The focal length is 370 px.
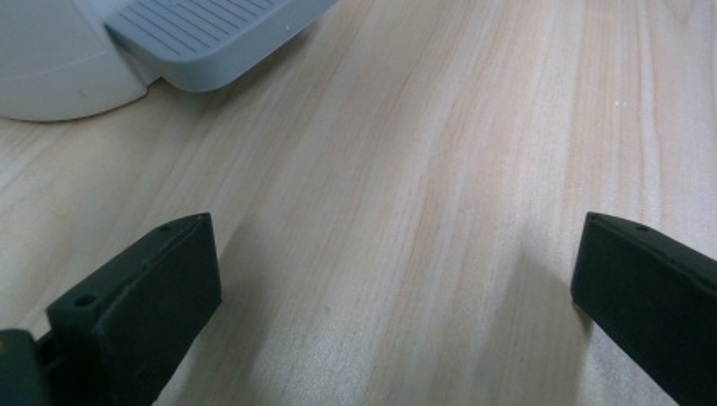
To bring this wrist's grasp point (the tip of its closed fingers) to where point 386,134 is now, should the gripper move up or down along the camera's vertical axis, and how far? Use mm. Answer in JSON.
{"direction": "up", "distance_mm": 30}

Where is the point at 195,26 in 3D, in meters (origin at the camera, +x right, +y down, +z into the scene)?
(-0.043, -0.046, 0.095)

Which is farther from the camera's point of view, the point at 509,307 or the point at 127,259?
the point at 509,307

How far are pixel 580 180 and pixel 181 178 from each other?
4.77 inches

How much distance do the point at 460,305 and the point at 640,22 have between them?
0.464 ft

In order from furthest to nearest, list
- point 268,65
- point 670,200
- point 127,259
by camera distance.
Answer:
1. point 268,65
2. point 670,200
3. point 127,259

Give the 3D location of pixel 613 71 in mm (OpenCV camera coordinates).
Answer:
(93, -48, 133)

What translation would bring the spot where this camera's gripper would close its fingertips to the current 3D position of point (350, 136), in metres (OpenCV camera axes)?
(-0.012, -0.029, 0.005)

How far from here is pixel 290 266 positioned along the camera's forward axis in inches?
3.86

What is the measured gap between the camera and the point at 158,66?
97 mm

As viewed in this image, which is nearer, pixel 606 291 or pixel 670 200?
pixel 606 291

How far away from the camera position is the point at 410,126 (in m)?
0.120

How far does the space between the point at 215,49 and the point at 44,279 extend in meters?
0.075

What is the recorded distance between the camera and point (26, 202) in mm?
106

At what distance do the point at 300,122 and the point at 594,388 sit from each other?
0.354 ft

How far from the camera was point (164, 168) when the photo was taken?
0.112 meters

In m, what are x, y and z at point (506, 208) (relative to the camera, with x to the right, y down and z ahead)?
(0.043, 0.002, 0.107)

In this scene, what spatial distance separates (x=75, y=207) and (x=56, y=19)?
50 mm

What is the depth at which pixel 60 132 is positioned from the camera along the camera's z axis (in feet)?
0.386

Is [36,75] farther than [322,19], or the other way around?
[322,19]

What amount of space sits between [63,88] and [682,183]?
0.187 metres

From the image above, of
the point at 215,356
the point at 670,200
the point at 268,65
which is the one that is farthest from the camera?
the point at 268,65

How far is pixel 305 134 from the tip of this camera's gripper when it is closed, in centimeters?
4.0

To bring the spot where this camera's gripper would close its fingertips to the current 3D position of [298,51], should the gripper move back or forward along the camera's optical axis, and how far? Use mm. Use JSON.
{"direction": "forward", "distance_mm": 22}

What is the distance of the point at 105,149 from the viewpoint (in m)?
0.115

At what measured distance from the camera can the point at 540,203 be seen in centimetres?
10.8

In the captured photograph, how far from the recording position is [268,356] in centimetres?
8.8
